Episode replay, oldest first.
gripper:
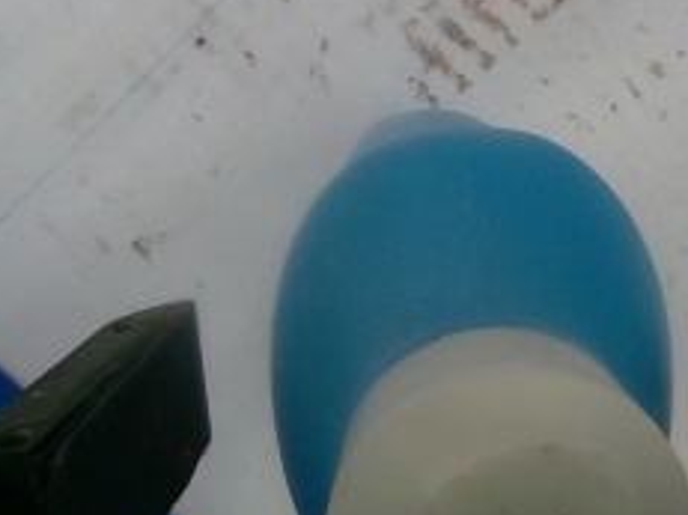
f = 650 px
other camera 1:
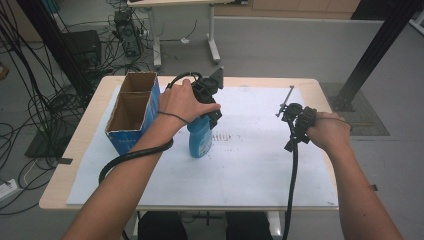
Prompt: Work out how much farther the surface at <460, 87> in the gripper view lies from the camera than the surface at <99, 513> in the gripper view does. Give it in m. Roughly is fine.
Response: Close to 0.15m.

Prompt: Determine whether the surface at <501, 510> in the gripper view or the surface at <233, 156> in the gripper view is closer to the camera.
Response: I'd say the surface at <501, 510> in the gripper view.

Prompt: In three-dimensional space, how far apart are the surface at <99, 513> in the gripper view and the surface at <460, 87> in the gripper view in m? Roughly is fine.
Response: roughly 0.19m

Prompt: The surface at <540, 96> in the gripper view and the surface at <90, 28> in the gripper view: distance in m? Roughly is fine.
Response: Roughly 0.15m in a straight line.

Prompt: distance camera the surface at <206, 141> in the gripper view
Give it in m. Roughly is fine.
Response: Its depth is about 0.23m.

